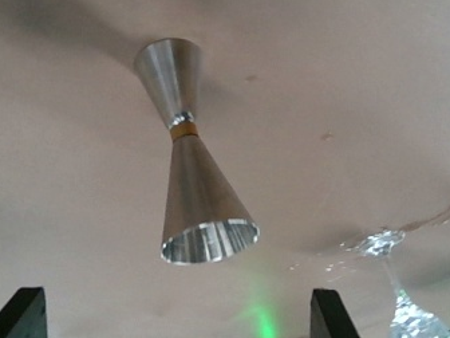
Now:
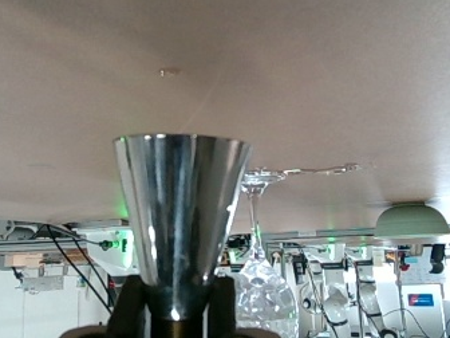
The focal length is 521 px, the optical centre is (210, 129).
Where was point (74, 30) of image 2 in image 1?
[282, 118]
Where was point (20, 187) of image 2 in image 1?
[200, 297]
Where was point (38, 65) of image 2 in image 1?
[257, 149]
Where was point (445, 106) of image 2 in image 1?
out of view
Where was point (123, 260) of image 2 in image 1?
out of view
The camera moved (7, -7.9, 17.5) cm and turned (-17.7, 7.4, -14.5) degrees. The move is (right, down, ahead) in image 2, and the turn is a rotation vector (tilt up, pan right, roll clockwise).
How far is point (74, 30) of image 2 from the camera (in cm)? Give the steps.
In image 1: (282, 118)
Lens distortion: small
Without the rotation = (282, 118) rotated by (17.7, -7.4, 14.5) degrees = (238, -36)
Disparity in x = 238 - 74 = 164 px
Pixels from centre = 238 - 210 = 28 px
Depth = (focal length × move right - pixels from centre × move ahead) / disparity = (521 × 7 - 28 × 17.5) / 164 = (3647 - 490) / 164 = 3157 / 164 = 19.2 cm
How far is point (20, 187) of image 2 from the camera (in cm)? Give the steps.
In image 1: (200, 297)
Lens distortion: small
Without the rotation = (200, 297) rotated by (17.7, -7.4, 14.5) degrees = (114, 117)
Disparity in x = 114 - 20 = 94 px
Pixels from centre = 114 - 210 = -96 px
Depth = (focal length × move right - pixels from centre × move ahead) / disparity = (521 × 7 - (-96) × 17.5) / 94 = (3647 - (-1680)) / 94 = 5327 / 94 = 56.7 cm
